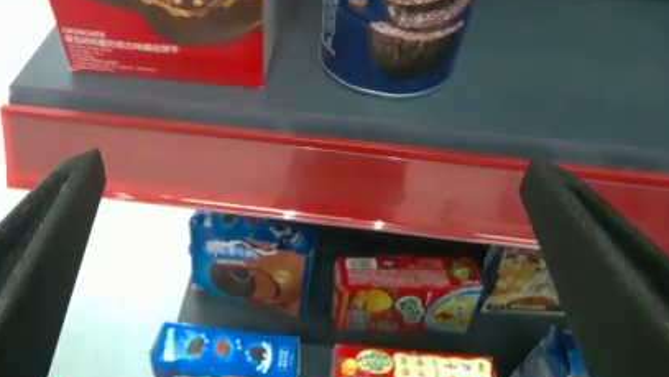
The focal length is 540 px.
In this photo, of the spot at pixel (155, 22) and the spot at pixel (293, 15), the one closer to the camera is the spot at pixel (155, 22).
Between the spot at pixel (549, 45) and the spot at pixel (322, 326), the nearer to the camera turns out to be the spot at pixel (549, 45).
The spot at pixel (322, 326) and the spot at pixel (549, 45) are 38.9 cm apart.
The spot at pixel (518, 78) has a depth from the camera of 27.1 cm.
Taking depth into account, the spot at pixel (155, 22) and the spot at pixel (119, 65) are 3.2 cm apart.
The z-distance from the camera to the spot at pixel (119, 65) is 23.8 cm.
